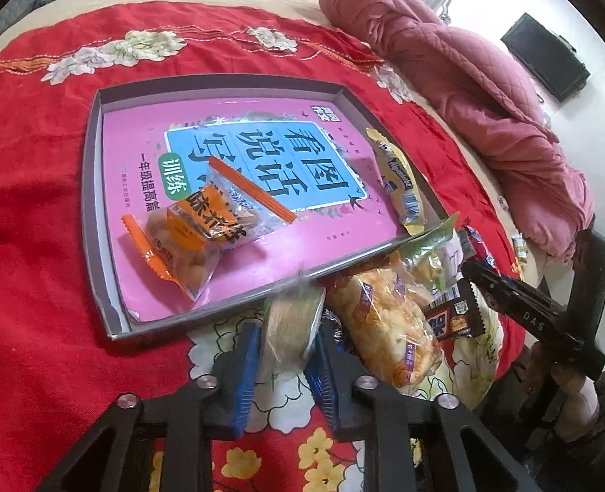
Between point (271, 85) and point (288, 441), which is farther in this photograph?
point (271, 85)

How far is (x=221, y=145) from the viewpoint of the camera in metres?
0.216

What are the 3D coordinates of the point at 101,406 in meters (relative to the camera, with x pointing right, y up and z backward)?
(-0.103, -0.081, -0.089)

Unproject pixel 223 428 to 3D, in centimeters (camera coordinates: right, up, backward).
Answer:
(-2.2, -5.0, -5.9)

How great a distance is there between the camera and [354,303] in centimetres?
15.5

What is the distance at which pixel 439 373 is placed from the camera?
0.627 feet

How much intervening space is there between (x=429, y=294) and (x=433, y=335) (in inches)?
1.93

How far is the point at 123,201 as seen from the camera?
0.511 feet

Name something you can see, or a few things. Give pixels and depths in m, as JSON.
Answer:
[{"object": "shallow grey cardboard tray", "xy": [94, 208], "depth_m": 0.133}]

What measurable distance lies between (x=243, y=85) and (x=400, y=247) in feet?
0.763

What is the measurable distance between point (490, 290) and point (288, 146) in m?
0.236

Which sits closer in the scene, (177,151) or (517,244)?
(177,151)

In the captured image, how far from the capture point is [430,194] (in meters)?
0.266

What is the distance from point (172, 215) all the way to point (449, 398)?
0.146 metres

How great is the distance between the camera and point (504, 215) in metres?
0.478

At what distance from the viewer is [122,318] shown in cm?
11.6

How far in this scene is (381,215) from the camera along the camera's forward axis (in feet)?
0.828

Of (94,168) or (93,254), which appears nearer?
(93,254)
